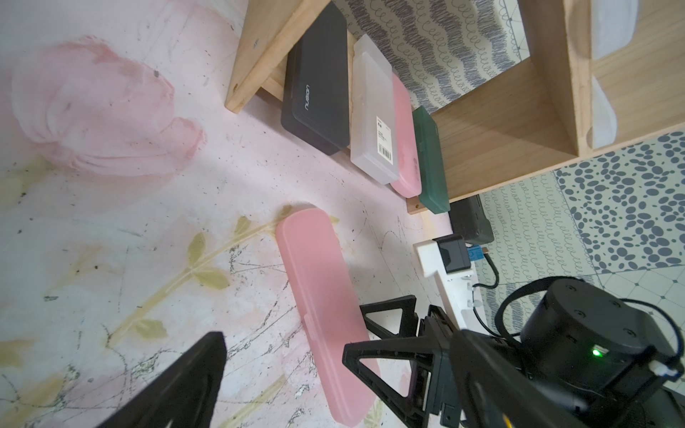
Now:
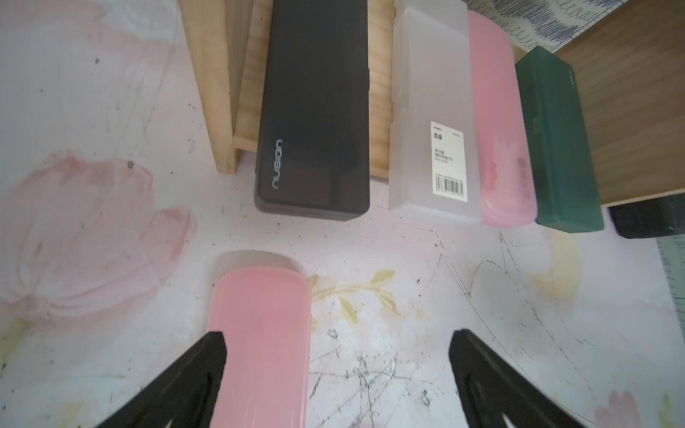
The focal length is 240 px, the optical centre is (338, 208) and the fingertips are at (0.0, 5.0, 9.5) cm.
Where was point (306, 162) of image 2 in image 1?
[321, 104]
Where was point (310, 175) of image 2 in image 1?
[322, 112]
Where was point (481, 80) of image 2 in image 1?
[397, 109]
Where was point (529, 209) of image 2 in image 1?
[418, 186]
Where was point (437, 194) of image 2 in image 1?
[380, 154]
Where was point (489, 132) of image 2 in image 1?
[401, 138]
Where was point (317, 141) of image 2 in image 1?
[325, 96]
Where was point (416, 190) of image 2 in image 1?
[370, 146]
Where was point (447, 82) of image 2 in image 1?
[383, 100]
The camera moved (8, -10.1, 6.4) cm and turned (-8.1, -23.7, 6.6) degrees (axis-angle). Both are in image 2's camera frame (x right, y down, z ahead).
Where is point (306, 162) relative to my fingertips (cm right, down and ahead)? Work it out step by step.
In image 1: (321, 104)
Lens distortion: small, but non-square pixels can throw off triangulation
Depth by eye ≈ 14.0 cm
Right of the camera ≈ -1.8 cm
Down from the camera ≈ -2.5 cm
From the fingertips = (right, down, depth) − fingertips = (-1.8, -2.5, 14.0) − (0.0, 5.0, 9.5) = (-1.8, -7.5, 4.5) cm
Between the fingers? no
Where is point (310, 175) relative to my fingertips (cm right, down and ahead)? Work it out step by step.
In image 1: (322, 112)
Lens distortion: small, but non-square pixels can throw off triangulation
Depth by eye ≈ 13.9 cm
Right of the camera = (x − centre x) × depth / focal length = (310 − 338) × 13.9 / 240 = -1.6 cm
Down from the camera = (y − centre y) × depth / focal length = (175 − 208) × 13.9 / 240 = -1.9 cm
From the fingertips = (right, down, depth) − fingertips = (-1.6, -1.9, 13.9) − (0.0, 5.0, 9.5) = (-1.6, -6.9, 4.4) cm
Between the fingers? no
